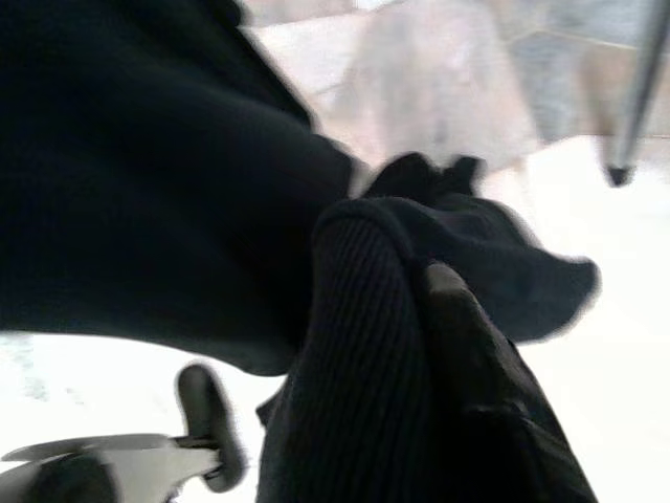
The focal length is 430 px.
Question: Checking: how far is pixel (455,85) from my camera right now (inches)?
Answer: 25.1 inches.

Question: Need to know how much deeper pixel (343,103) is than pixel (340,396). In inches, please.
Answer: 23.8 inches.

Question: What's the as-the-crow-flies distance from pixel (610,239) to pixel (343,103) (inches)?
Answer: 17.5 inches.

Question: Pixel (148,430) — depth (inches)?
Answer: 27.0 inches.

Question: what's the real distance pixel (340,396) to pixel (115,486)
In inches, please.
Answer: 17.6 inches.

Question: Checking: how far is pixel (247,392) from pixel (148,430) (inches)?
Answer: 7.2 inches.

Question: Depth reading at pixel (610,239) (inches)?
Answer: 23.5 inches.

